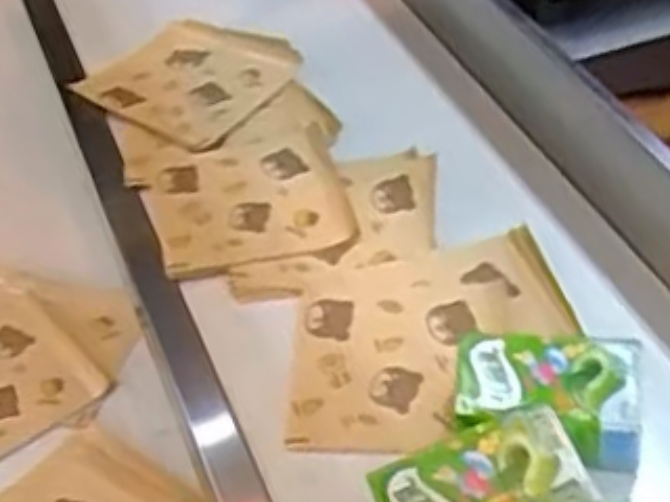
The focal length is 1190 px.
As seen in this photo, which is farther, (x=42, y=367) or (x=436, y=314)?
(x=42, y=367)

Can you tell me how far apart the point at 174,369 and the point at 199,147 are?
18.3cm

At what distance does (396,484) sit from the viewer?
0.640 m

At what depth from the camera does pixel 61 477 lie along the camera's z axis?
2.840 feet

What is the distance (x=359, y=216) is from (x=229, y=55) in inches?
10.38

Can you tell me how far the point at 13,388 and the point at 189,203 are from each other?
209 mm

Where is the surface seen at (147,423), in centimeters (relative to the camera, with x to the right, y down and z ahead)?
(-14.8, 13.7, 94.4)

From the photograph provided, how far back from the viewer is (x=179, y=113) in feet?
3.305

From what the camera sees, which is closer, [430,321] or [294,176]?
[430,321]

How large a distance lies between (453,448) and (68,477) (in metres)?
0.342

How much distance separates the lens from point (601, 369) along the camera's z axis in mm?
702

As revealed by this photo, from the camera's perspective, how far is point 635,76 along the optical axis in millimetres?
1080

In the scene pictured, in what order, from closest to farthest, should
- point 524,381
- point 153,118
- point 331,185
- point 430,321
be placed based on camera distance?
point 524,381
point 430,321
point 331,185
point 153,118

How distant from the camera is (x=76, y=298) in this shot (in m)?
1.021

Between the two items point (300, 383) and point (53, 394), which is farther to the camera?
point (53, 394)

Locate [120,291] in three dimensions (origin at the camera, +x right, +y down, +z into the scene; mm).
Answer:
(-185, 35, 1023)

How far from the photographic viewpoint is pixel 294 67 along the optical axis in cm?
104.0

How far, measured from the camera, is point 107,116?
3.262 feet

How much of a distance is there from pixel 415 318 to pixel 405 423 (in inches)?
3.42

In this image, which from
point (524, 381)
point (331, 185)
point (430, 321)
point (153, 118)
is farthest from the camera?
point (153, 118)

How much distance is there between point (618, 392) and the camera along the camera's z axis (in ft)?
2.263

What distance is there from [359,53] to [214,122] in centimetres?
14.2

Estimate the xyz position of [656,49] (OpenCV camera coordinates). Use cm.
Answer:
(28.2, -17.7, 104.3)
